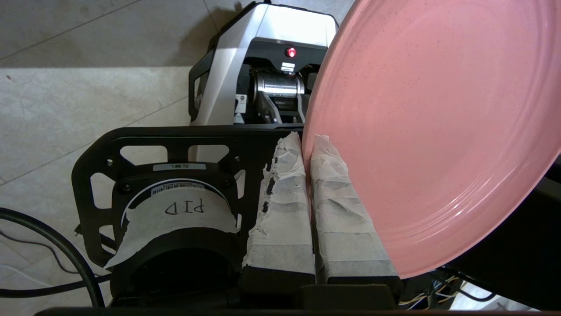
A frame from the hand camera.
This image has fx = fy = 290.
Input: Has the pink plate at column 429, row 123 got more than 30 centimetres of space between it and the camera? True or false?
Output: false
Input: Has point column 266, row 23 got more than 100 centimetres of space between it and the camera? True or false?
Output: false
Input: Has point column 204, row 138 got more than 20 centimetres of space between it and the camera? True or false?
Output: true
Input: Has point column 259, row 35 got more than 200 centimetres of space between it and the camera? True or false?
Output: false
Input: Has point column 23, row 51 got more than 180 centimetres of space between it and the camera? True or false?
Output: false
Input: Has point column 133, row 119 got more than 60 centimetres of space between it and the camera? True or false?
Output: true
